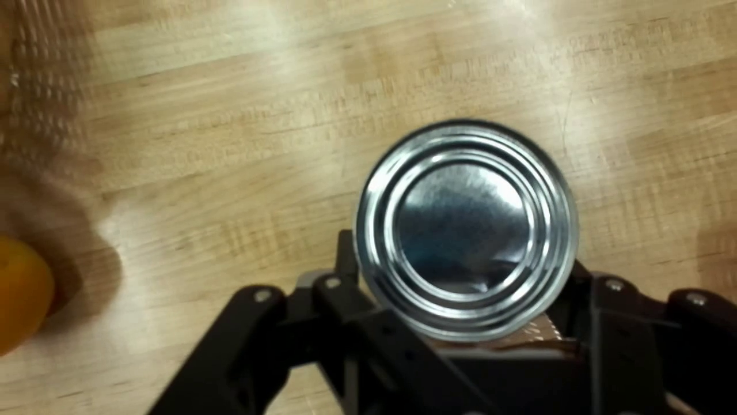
Input: Compute the depth of point (278, 144) in camera coordinates.
Output: 0.212 m
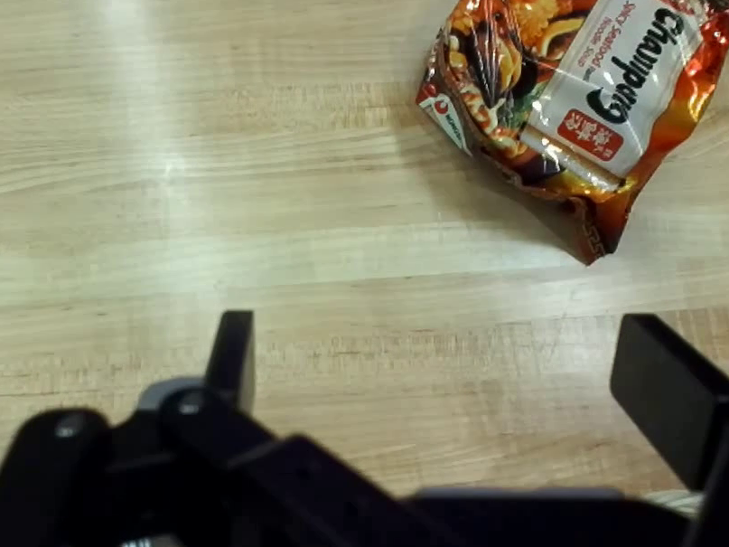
Input: Compute the depth of point (720, 398) in camera coordinates.
Output: 0.129 m
